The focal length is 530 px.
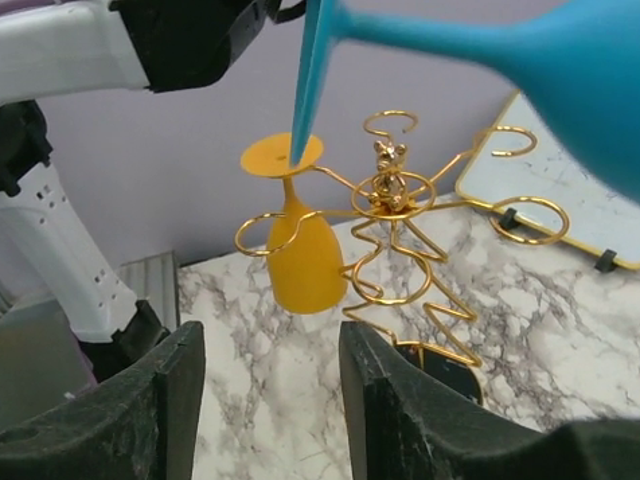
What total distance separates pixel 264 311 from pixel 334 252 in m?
0.261

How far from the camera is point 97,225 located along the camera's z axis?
32.57 inches

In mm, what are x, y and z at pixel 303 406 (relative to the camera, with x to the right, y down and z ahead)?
(-20, 198, 620)

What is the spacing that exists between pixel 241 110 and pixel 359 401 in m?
0.710

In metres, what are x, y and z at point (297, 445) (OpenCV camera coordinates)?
(-0.025, 0.230, 0.581)

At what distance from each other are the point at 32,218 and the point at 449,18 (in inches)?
24.53

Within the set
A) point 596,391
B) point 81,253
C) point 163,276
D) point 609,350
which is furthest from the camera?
point 163,276

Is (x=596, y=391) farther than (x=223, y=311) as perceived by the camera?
No

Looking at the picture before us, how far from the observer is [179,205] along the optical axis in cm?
84.2

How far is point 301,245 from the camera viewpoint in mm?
502

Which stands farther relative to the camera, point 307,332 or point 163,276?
point 163,276

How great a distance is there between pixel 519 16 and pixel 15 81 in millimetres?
709

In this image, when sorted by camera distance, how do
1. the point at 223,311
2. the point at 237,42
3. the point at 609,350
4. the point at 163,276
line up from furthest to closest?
the point at 163,276 → the point at 223,311 → the point at 609,350 → the point at 237,42

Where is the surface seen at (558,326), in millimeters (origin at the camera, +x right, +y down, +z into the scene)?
(294, 106, 658)

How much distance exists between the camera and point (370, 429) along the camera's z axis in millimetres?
104

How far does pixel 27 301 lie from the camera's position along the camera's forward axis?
84.3 cm

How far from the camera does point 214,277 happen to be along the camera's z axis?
82.7 centimetres

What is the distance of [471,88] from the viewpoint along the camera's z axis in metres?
0.854

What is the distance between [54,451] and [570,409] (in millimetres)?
613

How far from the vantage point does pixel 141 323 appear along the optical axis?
1.922 feet

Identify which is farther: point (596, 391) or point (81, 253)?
point (596, 391)

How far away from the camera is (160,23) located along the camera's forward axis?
0.300 m

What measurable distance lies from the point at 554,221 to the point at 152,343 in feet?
1.855
